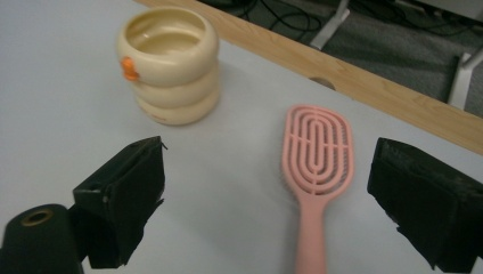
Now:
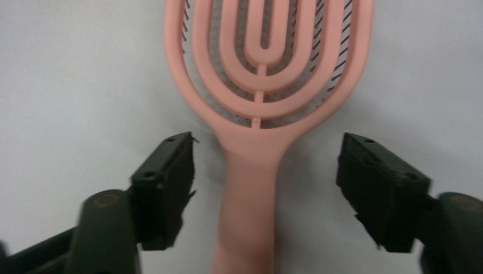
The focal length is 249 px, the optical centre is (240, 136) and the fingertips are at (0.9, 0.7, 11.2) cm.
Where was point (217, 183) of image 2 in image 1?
[291, 227]
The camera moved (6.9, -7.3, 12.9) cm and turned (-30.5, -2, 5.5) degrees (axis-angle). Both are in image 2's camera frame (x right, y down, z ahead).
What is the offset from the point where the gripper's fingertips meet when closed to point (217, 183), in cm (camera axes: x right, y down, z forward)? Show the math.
Match in image 1: (291, 227)
Lens distortion: small
Without the rotation = (291, 227) rotated by (30.5, 2, -5.5) degrees = (300, 85)
Disparity in y = 85 − 183 = -98 px
Pixels from centre = 85 − 136 = -51 px
Depth = (focal length × move down − pixels from centre × move ahead) ÷ disparity = (249 × (-7.3) − (-51) × 12.9) ÷ (-98) = (-1817.7 − (-657.9)) ÷ (-98) = -1159.8 ÷ (-98) = 11.8 cm
Right of the camera = (x − centre x) × depth ÷ focal length = (217 − 240) × 11.8 ÷ 249 = -1.1 cm
Down from the camera = (y − centre y) × depth ÷ focal length = (183 − 136) × 11.8 ÷ 249 = 2.2 cm
Offset = (right, down, depth) − fingertips = (-1.1, 2.2, 11.8) − (0.9, 0.7, 11.2) = (-2.0, 1.5, 0.6) cm
If I closed now, would that point be between the fingertips? maybe
